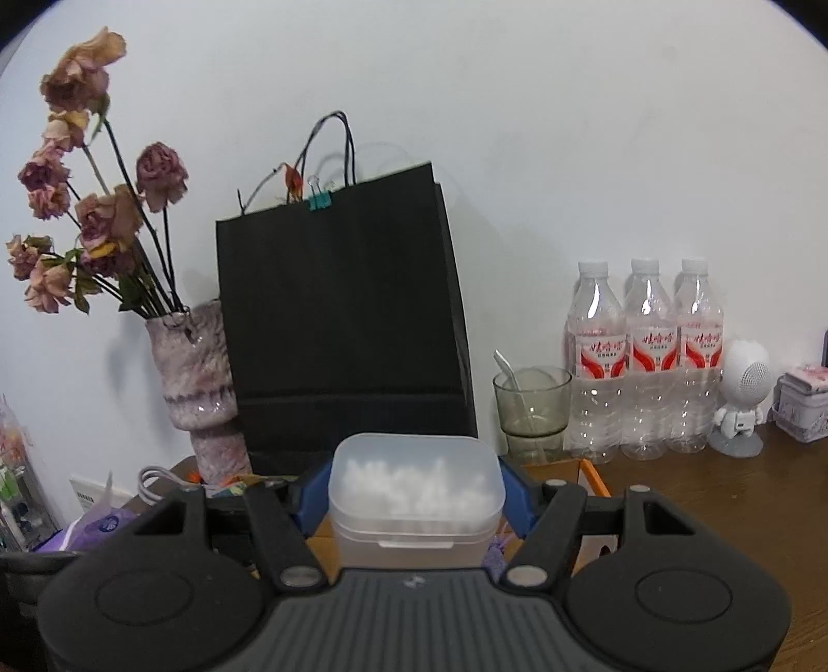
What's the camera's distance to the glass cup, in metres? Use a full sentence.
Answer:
The distance between the lens and the glass cup is 0.394 m.
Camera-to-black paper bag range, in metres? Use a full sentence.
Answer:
In this image, the depth of the black paper bag is roughly 0.361 m.
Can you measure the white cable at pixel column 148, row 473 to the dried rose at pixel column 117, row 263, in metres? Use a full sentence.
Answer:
The vector from the white cable at pixel column 148, row 473 to the dried rose at pixel column 117, row 263 has a length of 0.321 m.
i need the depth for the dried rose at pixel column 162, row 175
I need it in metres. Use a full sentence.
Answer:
The depth of the dried rose at pixel column 162, row 175 is 0.283 m.
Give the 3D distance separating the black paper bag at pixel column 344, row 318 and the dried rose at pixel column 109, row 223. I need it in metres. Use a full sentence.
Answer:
Measured point to point, the black paper bag at pixel column 344, row 318 and the dried rose at pixel column 109, row 223 are 0.281 m apart.
